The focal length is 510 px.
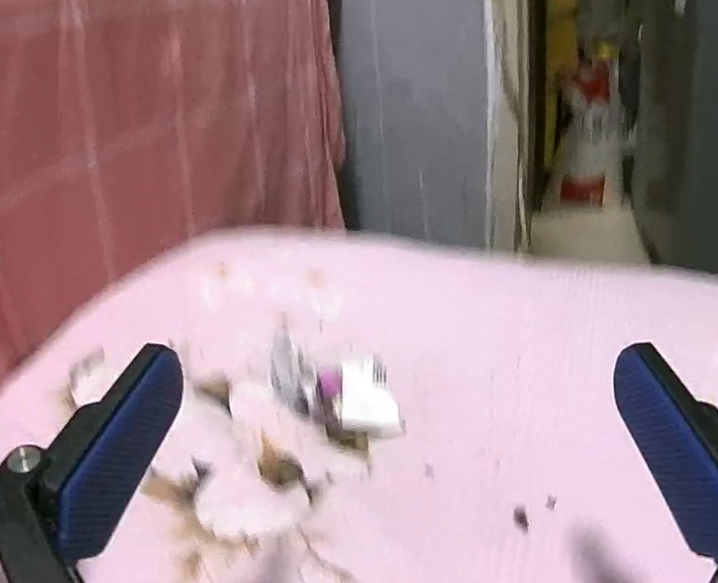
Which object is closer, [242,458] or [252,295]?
[242,458]

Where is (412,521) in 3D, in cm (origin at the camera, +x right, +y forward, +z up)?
(1.9, 18.0, -9.0)

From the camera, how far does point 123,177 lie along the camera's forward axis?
362 mm

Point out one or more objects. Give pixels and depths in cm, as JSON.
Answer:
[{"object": "pale pink cushion", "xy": [483, 343], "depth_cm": 27.9}, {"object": "crumpled wrapper", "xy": [364, 400], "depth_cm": 23.8}]

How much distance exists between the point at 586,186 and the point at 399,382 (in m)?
1.441

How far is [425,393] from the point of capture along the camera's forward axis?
9.87 inches

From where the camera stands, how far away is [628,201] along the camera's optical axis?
145.6 cm

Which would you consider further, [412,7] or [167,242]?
[412,7]

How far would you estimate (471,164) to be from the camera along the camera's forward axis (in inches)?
27.59

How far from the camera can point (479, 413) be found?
0.763 ft

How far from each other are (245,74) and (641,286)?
407 mm

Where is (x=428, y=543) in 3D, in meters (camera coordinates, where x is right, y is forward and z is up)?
(0.024, 0.170, -0.095)

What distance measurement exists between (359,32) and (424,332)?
0.524 meters

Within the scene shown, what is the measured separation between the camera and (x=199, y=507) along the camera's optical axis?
0.191 m

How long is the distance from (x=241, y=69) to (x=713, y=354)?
0.465m

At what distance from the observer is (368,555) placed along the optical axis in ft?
0.547

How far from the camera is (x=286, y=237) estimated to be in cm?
39.7

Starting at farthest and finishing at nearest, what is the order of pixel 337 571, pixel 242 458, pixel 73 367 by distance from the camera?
pixel 73 367
pixel 242 458
pixel 337 571
